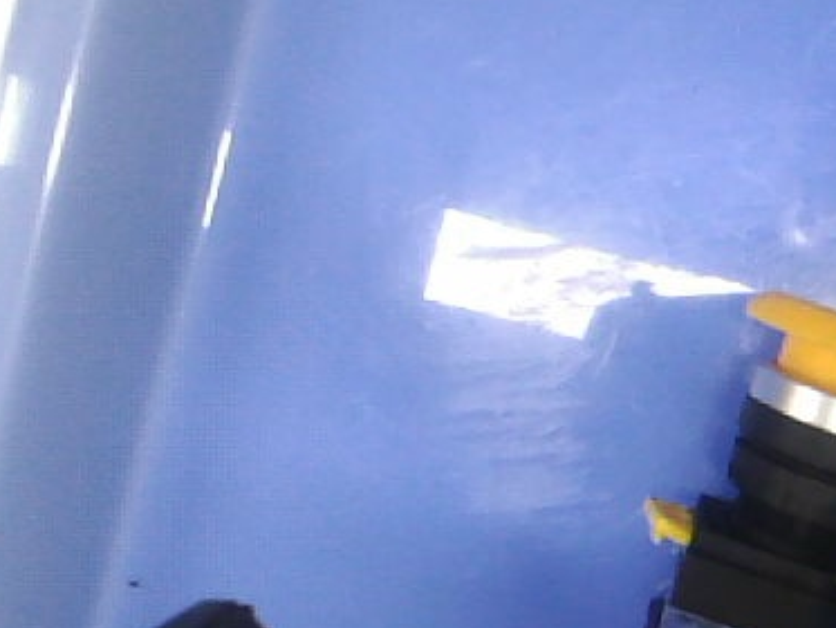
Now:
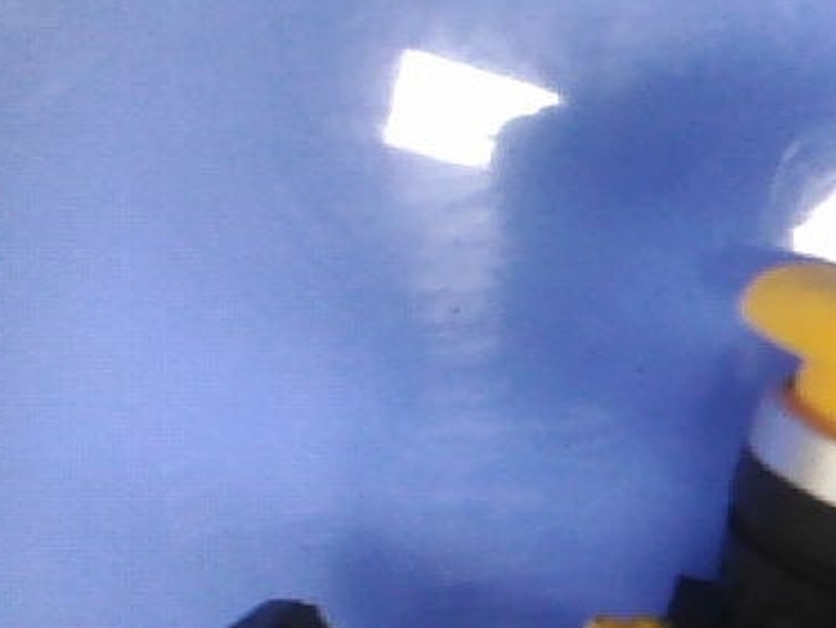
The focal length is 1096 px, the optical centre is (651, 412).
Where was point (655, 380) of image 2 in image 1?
[661, 371]
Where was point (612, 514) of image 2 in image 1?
[633, 458]
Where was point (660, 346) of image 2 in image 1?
[664, 349]
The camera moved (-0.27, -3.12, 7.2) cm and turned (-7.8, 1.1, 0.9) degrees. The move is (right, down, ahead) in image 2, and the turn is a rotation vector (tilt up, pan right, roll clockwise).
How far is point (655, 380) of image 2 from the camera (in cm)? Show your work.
In image 1: (661, 371)
Lens distortion: small
Corrected for the turn = (661, 371) rotated by (7.8, -1.1, -0.9) degrees = (638, 220)
Shift in y = 220 - 380 = -160 px
Pixels from centre = 220 - 412 = -192 px
Depth = (focal length * move down - pixels from centre * move ahead) / shift = (1096 * (-3.12) - (-192) * 7.2) / (-160) = (-3419.52 - (-1382.4)) / (-160) = -2037.12 / (-160) = 12.7 cm
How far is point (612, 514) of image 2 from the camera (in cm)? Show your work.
In image 1: (633, 458)
Lens distortion: small
Corrected for the turn = (633, 458) rotated by (7.8, -1.1, -0.9) degrees = (611, 309)
Shift in y = 309 - 514 = -205 px
Pixels from centre = 309 - 412 = -103 px
Depth = (focal length * move down - pixels from centre * move ahead) / shift = (1096 * (-3.12) - (-103) * 7.2) / (-205) = (-3419.52 - (-741.6)) / (-205) = -2677.92 / (-205) = 13.1 cm
